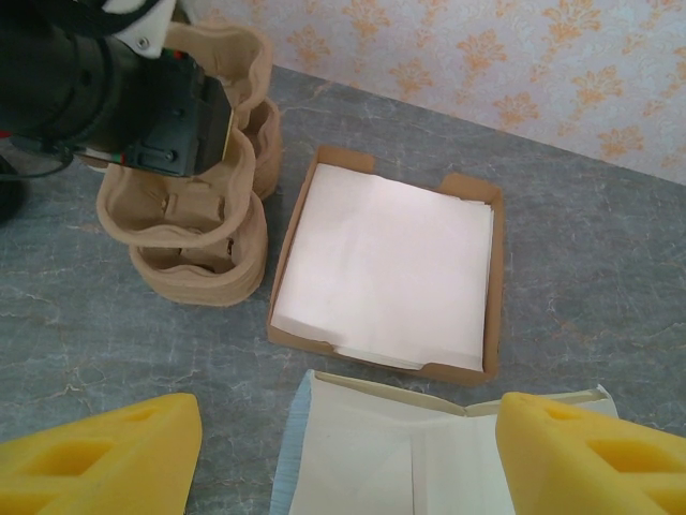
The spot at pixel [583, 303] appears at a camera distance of 18.4 inches.
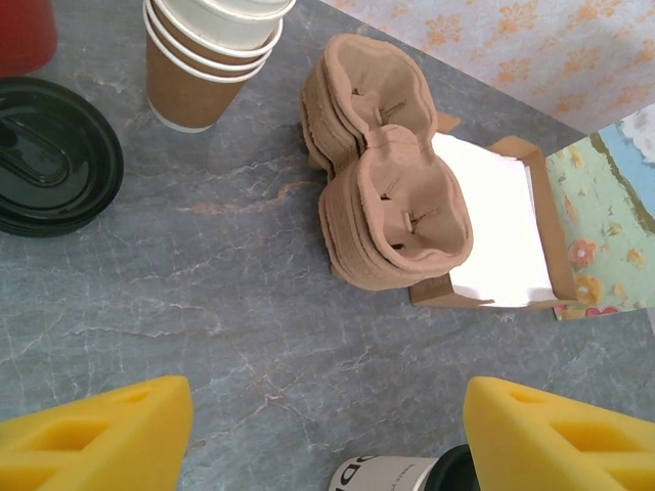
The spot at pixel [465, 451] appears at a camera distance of 9.6 inches.
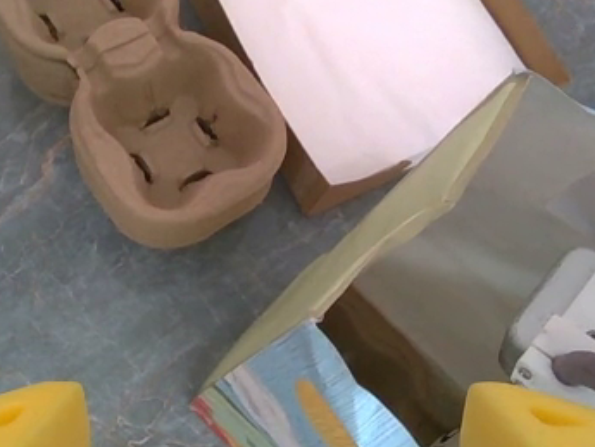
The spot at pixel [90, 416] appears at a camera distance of 15.6 inches.
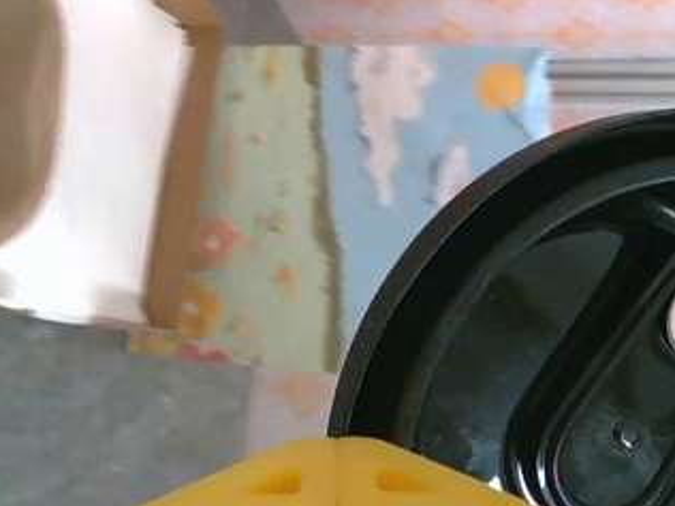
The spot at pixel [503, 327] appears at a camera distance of 4.4 inches.
